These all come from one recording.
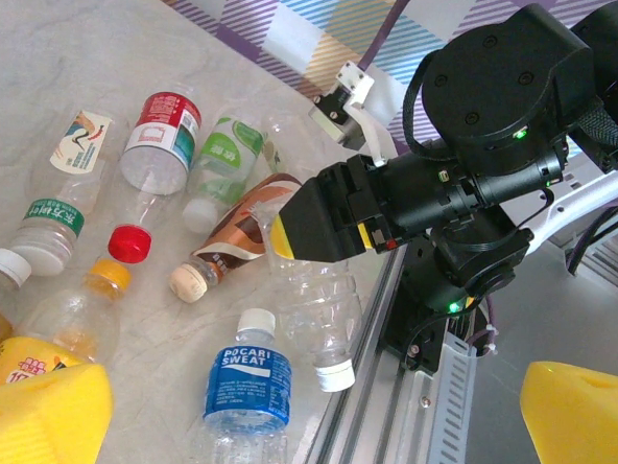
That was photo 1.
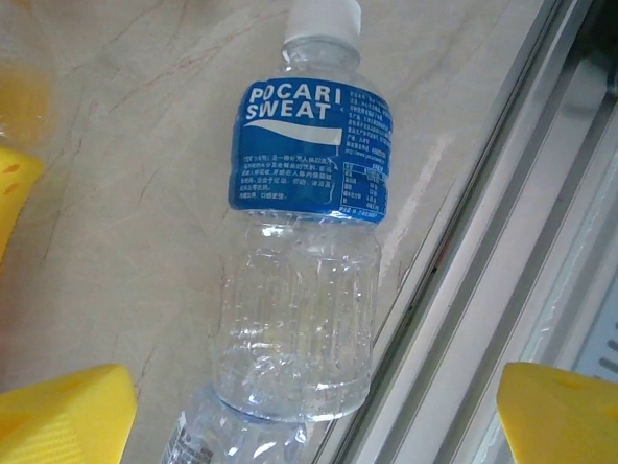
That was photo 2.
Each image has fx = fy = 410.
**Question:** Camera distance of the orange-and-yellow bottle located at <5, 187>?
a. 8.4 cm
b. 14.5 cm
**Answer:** b. 14.5 cm

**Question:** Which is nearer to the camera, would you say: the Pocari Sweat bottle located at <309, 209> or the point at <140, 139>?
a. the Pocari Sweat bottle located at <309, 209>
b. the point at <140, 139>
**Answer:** a. the Pocari Sweat bottle located at <309, 209>

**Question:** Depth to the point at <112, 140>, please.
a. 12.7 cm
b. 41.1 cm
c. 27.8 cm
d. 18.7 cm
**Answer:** d. 18.7 cm

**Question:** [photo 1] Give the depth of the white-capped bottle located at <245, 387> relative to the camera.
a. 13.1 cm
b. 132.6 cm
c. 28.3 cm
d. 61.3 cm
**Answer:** c. 28.3 cm

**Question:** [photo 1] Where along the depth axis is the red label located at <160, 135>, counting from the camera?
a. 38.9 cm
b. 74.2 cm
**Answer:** a. 38.9 cm

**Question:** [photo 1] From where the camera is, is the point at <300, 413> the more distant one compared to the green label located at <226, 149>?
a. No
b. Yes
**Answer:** a. No

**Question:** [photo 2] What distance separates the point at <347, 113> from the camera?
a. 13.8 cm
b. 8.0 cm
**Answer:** a. 13.8 cm

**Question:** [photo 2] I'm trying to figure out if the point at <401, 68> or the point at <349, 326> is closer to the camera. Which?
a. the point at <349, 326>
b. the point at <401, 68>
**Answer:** a. the point at <349, 326>

